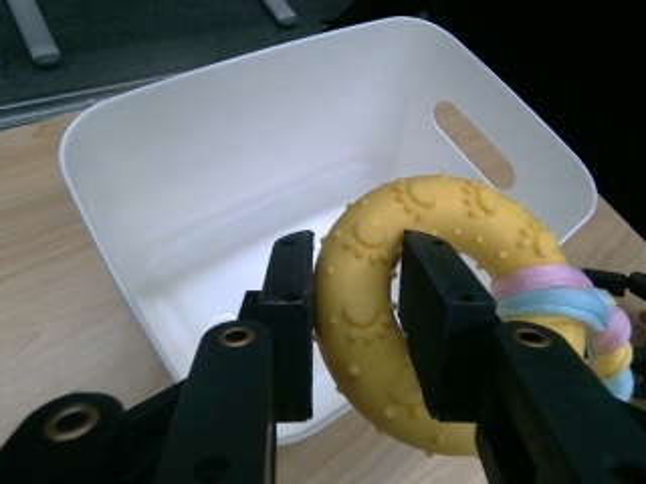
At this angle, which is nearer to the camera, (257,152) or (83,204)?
(83,204)

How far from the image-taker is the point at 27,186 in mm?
333

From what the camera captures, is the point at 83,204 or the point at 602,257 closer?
the point at 83,204

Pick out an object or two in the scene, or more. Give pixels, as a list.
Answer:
- yellow rubber ring toy (356,311)

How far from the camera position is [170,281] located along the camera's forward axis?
0.324m

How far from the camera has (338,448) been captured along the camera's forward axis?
0.982ft

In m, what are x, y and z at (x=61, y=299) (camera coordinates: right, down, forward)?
(-0.182, 0.040, 0.300)

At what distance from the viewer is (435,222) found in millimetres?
102

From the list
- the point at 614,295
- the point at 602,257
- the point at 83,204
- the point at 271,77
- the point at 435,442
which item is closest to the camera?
the point at 435,442

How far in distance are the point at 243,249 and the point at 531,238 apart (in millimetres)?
271

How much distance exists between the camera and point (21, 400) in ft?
0.874

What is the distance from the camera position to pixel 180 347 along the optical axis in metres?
0.306

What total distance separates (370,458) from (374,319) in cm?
24.9

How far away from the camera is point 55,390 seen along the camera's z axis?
273 mm

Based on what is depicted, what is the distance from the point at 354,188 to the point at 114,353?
236 mm

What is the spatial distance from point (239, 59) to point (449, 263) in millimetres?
200

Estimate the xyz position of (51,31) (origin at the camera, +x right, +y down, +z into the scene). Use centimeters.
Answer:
(-78.1, -60.7, 123.6)

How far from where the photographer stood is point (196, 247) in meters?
0.337
